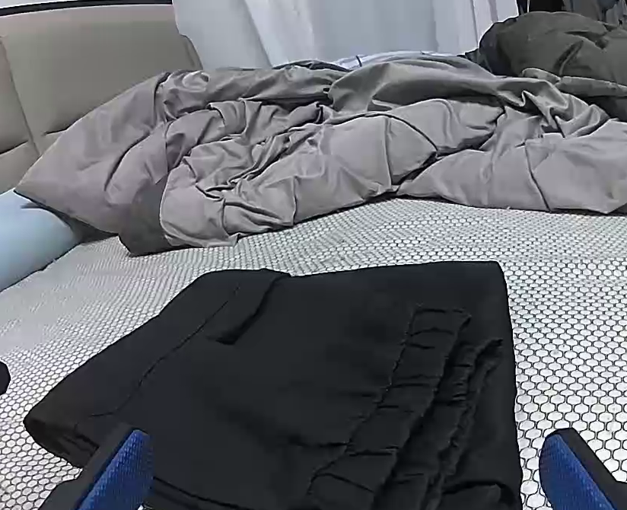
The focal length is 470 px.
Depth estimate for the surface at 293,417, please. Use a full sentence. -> The camera is separated from the surface at 293,417 by 23.8 cm.
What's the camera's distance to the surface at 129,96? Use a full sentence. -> From the lens, the surface at 129,96 is about 104.6 cm away.
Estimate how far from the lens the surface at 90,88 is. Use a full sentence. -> Along the camera's viewing axis, the surface at 90,88 is 160.5 cm out.
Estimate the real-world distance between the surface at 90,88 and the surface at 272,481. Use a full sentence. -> In the real scene, the surface at 90,88 and the surface at 272,481 are separated by 182.0 cm, point to point.
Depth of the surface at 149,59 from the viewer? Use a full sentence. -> The z-distance from the camera to the surface at 149,59 is 193.8 cm.
